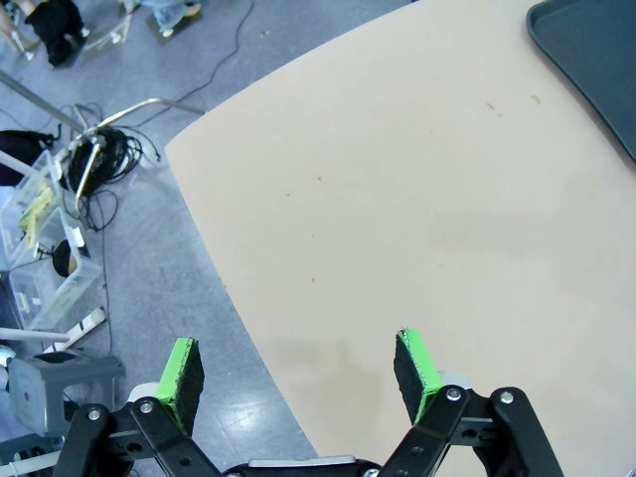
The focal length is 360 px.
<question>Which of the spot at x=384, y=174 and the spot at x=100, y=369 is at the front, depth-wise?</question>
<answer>The closer one is the spot at x=384, y=174.</answer>
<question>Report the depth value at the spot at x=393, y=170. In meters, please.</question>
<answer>About 0.33m.</answer>
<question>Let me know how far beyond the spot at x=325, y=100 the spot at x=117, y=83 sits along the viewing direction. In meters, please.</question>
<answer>Looks like 1.32m.</answer>
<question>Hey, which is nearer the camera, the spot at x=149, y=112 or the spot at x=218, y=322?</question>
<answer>Should be the spot at x=218, y=322.</answer>
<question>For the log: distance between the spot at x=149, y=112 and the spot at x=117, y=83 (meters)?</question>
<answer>My estimate is 0.38m.</answer>
